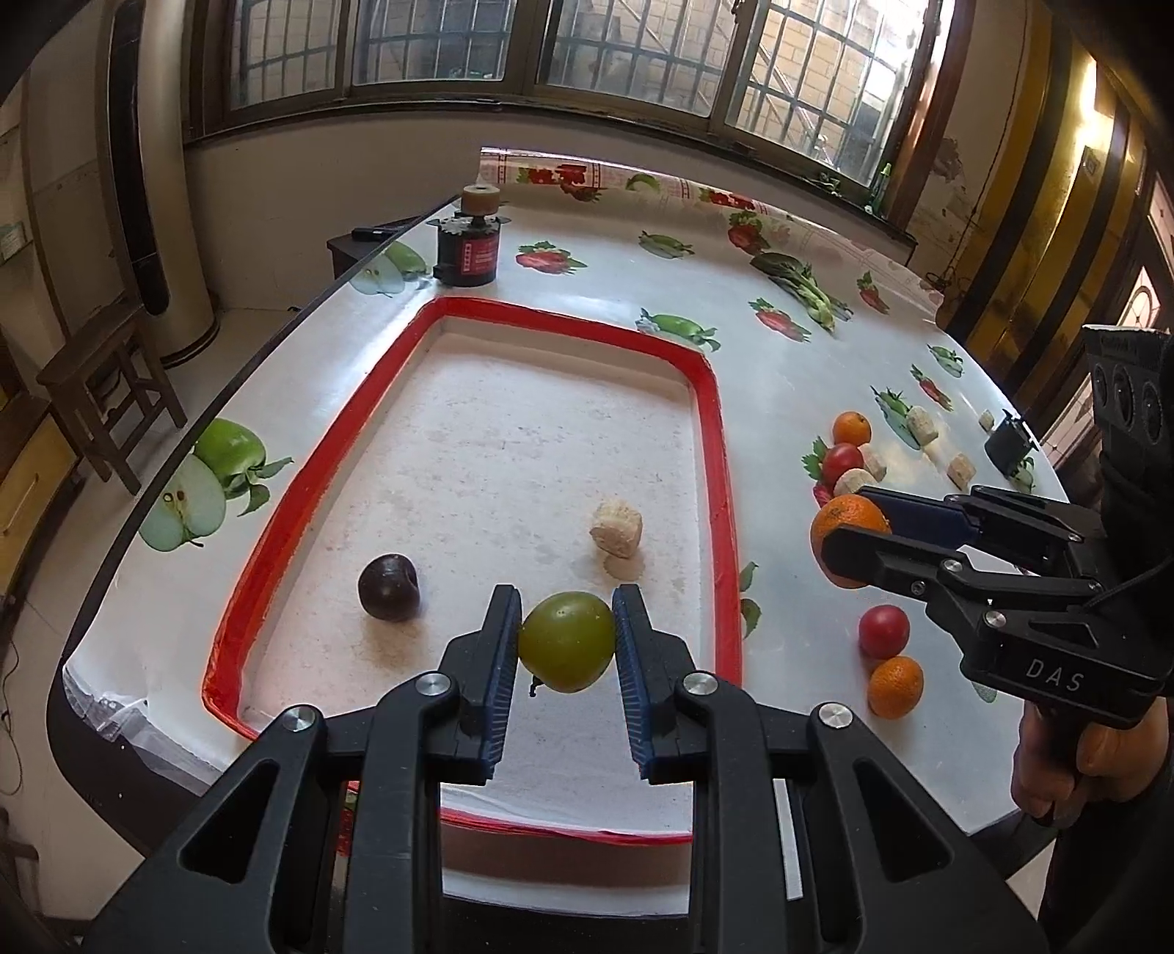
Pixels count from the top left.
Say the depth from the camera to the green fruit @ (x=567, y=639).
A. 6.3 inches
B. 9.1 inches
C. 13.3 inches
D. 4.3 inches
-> D
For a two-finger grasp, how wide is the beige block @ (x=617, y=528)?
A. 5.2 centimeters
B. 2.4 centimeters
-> B
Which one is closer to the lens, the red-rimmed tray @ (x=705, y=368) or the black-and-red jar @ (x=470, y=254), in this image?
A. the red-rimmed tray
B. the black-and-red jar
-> A
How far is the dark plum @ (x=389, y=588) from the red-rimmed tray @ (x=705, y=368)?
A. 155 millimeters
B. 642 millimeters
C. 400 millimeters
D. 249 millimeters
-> D
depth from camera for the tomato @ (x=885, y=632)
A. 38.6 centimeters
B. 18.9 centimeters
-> B
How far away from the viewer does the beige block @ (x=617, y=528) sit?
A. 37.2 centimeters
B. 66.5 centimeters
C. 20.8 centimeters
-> C
